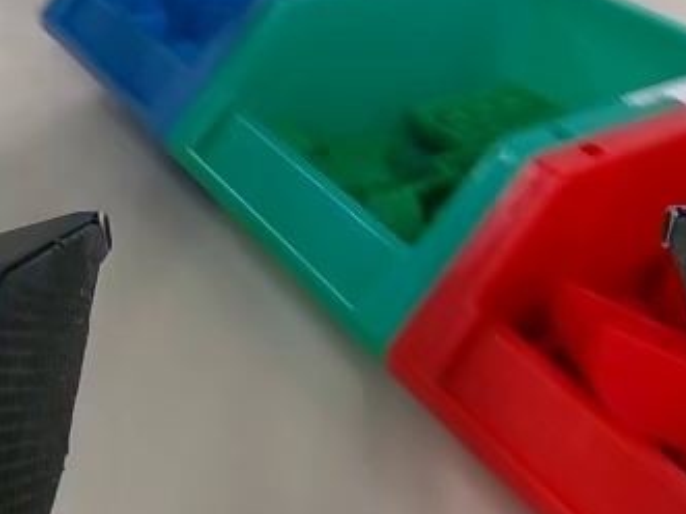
> Of the spot at (284, 27) and the red bin located at (612, 378), which sits deeper in the scene?
spot at (284, 27)
> Please verify whether the lens is less than 43 cm from the spot at (92, 133). Reply YES or NO.
YES.
> Please verify whether the lens is less than 50 cm from the spot at (492, 206). Reply YES or NO.
YES.
> What is the depth value of the spot at (425, 301) in centimetres?
21.6
> Which has the larger depth value, the spot at (372, 398) or the spot at (583, 336)?
spot at (372, 398)
